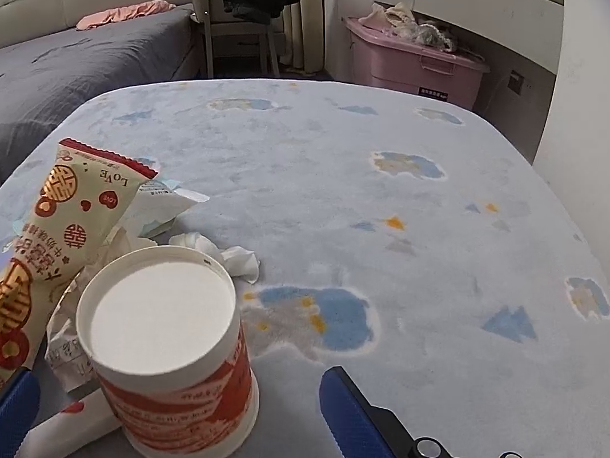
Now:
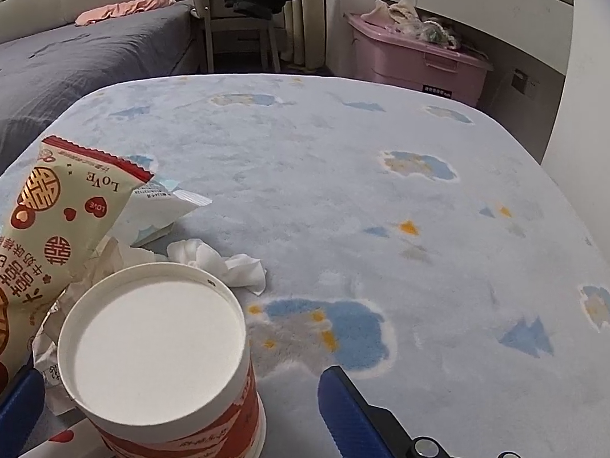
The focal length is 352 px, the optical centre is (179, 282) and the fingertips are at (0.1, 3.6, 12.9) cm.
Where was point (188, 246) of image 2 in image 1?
[188, 238]
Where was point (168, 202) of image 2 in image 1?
[170, 198]
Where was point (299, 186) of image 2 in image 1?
[291, 186]
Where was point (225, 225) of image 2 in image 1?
[222, 222]
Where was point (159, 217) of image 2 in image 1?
[162, 213]
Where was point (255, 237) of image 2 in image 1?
[249, 232]
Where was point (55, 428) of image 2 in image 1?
[66, 402]
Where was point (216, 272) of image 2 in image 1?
[213, 262]
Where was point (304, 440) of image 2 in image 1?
[295, 413]
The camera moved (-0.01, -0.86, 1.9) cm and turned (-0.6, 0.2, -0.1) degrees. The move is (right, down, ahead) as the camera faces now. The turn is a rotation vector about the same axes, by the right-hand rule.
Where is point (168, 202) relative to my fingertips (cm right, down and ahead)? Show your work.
Same point in image 1: (170, 198)
Lens distortion: small
Without the rotation = (170, 198) rotated by (0.6, -0.2, 0.1) degrees = (169, 194)
Disparity in y = 194 - 202 = -8 px, too small to triangulate
Depth by eye: about 19.1 cm
Right of the camera = (x - centre x) * depth / focal length = (168 - 179) * 19.1 / 352 = -0.6 cm
Down from the camera = (y - centre y) * depth / focal length = (202 - 282) * 19.1 / 352 = -4.3 cm
From the fingertips = (right, down, depth) - fingertips = (-0.6, -4.3, 19.1) - (0.1, 3.6, 12.9) = (-0.7, -7.9, 6.2) cm
Would the fingertips close on that exact spot? no
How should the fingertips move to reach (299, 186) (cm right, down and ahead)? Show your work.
Same point in image 1: (291, 186)
Lens distortion: small
Without the rotation = (291, 186) rotated by (0.6, -0.2, 0.1) degrees = (290, 182)
Disparity in x = 290 - 299 = -9 px, too small to triangulate
Depth by eye: about 26.1 cm
Right of the camera: about 9.5 cm
Down from the camera: about -7.6 cm
From the fingertips = (right, down, depth) - fingertips = (9.5, -7.6, 26.1) - (0.1, 3.6, 12.9) = (9.4, -11.2, 13.2) cm
Would the fingertips close on that exact spot? no
